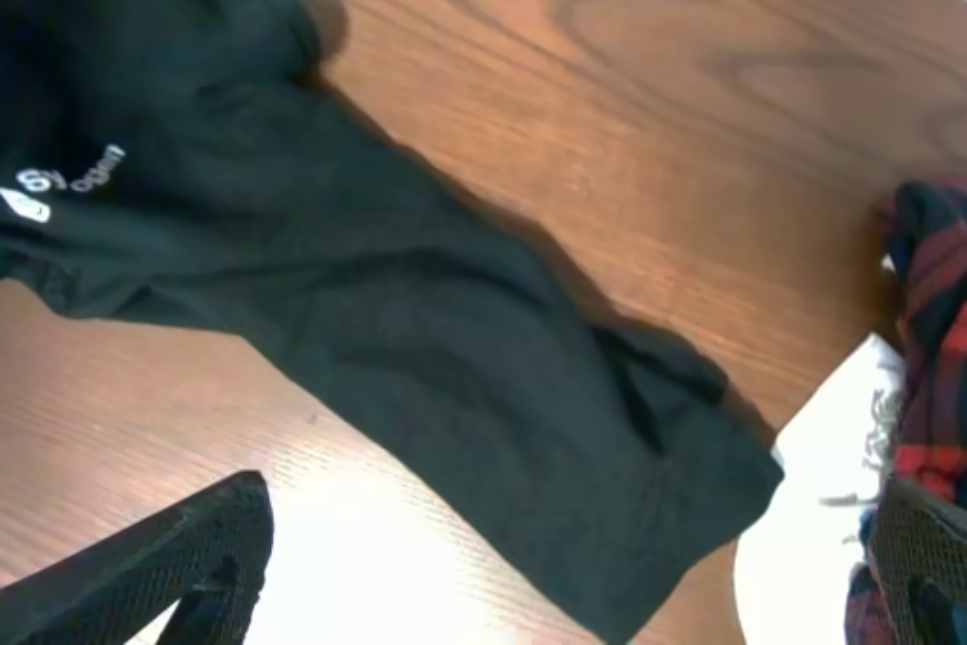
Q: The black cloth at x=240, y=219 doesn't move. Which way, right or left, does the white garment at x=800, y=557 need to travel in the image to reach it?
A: left
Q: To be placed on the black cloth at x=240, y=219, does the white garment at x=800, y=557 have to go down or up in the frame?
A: up
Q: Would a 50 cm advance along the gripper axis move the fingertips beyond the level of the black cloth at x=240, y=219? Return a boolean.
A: true
